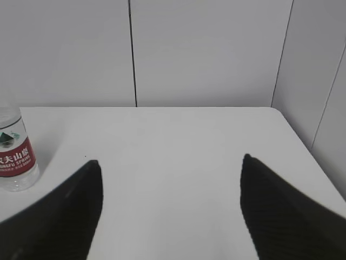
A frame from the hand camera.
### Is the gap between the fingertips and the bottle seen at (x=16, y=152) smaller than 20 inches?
yep

